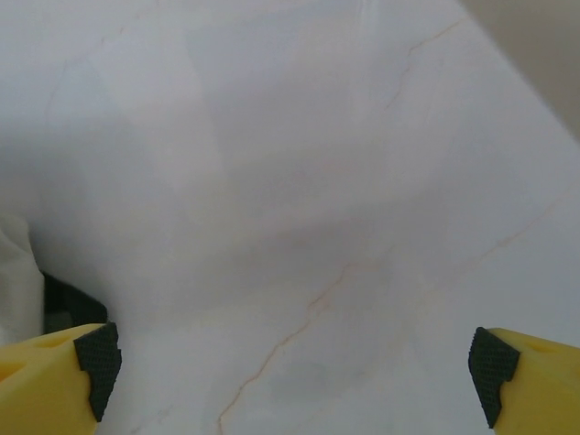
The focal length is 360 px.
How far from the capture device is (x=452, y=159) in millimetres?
238

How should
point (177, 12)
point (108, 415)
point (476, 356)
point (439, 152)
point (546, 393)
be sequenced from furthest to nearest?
point (177, 12)
point (439, 152)
point (108, 415)
point (476, 356)
point (546, 393)

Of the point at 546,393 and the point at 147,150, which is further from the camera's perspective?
the point at 147,150

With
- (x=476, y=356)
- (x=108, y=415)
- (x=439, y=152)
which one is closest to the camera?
(x=476, y=356)

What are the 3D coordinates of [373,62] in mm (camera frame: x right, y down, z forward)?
(65, -120, 277)

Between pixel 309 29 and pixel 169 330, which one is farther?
pixel 309 29

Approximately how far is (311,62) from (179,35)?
0.11m

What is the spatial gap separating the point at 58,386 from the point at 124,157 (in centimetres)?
19.7

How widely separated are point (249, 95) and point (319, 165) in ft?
0.26

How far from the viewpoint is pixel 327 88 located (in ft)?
0.87

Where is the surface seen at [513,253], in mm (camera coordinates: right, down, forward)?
(131, 21, 210)

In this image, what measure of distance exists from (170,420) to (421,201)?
7.32 inches

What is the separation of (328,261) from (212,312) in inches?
2.82

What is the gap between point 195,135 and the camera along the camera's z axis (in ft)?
0.82

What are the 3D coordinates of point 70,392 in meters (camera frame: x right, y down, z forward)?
(-0.047, 0.038, 0.076)

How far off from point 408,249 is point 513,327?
6.8cm

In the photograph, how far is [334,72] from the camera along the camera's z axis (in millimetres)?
273

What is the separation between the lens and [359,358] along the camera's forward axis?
0.19m

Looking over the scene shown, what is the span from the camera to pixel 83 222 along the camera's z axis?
22.1 cm

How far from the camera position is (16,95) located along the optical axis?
267mm

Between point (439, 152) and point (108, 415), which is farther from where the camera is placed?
point (439, 152)

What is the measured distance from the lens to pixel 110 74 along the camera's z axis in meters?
0.28

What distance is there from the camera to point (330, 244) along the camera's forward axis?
21.4cm
